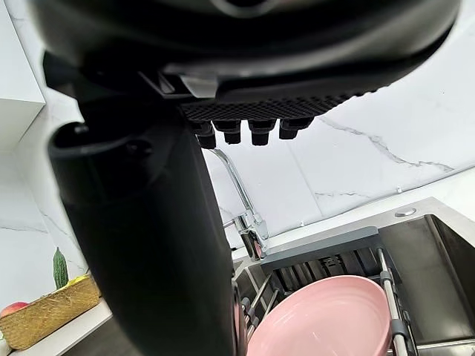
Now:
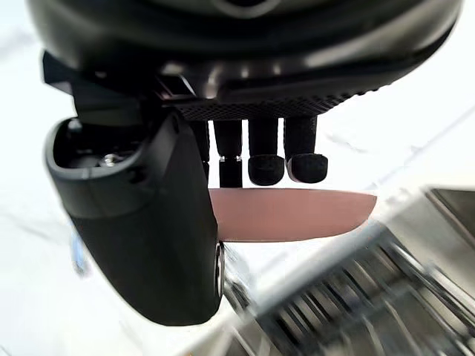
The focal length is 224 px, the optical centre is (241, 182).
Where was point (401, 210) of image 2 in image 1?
[399, 223]
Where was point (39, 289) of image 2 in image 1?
hidden
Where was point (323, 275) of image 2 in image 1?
[320, 251]
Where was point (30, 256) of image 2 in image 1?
hidden
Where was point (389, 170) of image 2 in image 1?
[413, 180]
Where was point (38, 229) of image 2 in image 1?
hidden
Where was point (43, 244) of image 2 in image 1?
hidden
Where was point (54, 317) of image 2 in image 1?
hidden
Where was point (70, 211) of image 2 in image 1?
on the gripper
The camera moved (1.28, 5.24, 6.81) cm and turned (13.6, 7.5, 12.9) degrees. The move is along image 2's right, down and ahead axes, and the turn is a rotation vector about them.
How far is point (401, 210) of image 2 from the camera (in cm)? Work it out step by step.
In image 1: (399, 223)
Lens distortion: small
Corrected for the turn = (399, 223) rotated by (-13.6, -7.5, -12.9) degrees = (376, 242)
Parallax in y = 242 - 210 = 32 px
Pixels from centre = 242 - 182 = 60 px
Depth = (focal length * move down - pixels from centre * move ahead) / parallax = (224 * 5.24 - 60 * 6.81) / 32 = (1173.76 - 408.6) / 32 = 765.16 / 32 = 23.9 cm
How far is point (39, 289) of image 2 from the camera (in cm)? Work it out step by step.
In image 1: hidden, so can't triangulate
Depth: about 59.3 cm
